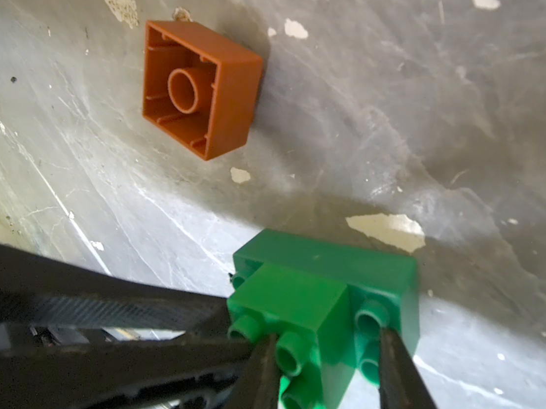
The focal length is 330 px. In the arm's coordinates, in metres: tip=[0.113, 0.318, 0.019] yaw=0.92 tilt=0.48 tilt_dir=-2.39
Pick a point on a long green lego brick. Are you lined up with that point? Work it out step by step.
Long green lego brick: at (381, 267)
Where the gripper would land: (323, 349)
Offset right in the picture ≈ 0.011 m
Offset up in the picture ≈ 0.021 m
Picture right, in the arm's axes = (cos(yaw), sin(yaw)) = (cos(0.92), sin(0.92)) = (0.606, 0.796)
Picture up, in the arm's axes = (-sin(yaw), cos(yaw)) = (-0.796, 0.606)
Move = offset right · picture right + offset up · picture up = 0.011 · (0.606, 0.796) + 0.021 · (-0.796, 0.606) = (-0.010, 0.021) m
Goal = tip + move = (0.113, 0.318) + (-0.010, 0.021) = (0.103, 0.339) m
Length of the move = √((-0.010)² + 0.021²) = 0.023 m
Lined up (within 0.02 m)? 0.023 ≥ 0.02, so no
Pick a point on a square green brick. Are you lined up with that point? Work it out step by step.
Square green brick: at (288, 297)
Where the gripper would land: (323, 349)
Offset right in the picture ≈ -0.009 m
Offset up in the picture ≈ 0.016 m
Picture right, in the arm's axes = (cos(yaw), sin(yaw)) = (cos(0.92), sin(0.92)) = (0.606, 0.796)
Picture up, in the arm's axes = (-sin(yaw), cos(yaw)) = (-0.796, 0.606)
Move = offset right · picture right + offset up · picture up = -0.009 · (0.606, 0.796) + 0.016 · (-0.796, 0.606) = (-0.018, 0.003) m
Goal = tip + move = (0.113, 0.318) + (-0.018, 0.003) = (0.095, 0.321) m
Length of the move = √((-0.018)² + 0.003²) = 0.018 m
Lined up (within 0.02 m)? 0.018 < 0.02, so yes
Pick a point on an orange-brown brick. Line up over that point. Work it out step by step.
Orange-brown brick: at (199, 88)
Where the gripper would land: (323, 349)
Offset right in the picture ≈ -0.046 m
Offset up in the picture ≈ 0.064 m
Picture right, in the arm's axes = (cos(yaw), sin(yaw)) = (cos(0.92), sin(0.92)) = (0.606, 0.796)
Picture up, in the arm's axes = (-sin(yaw), cos(yaw)) = (-0.796, 0.606)
Move = offset right · picture right + offset up · picture up = -0.046 · (0.606, 0.796) + 0.064 · (-0.796, 0.606) = (-0.079, 0.002) m
Goal = tip + move = (0.113, 0.318) + (-0.079, 0.002) = (0.034, 0.320) m
Length of the move = √((-0.079)² + 0.002²) = 0.079 m
Lined up before the move (within 0.02 m)? 0.079 ≥ 0.02, so no
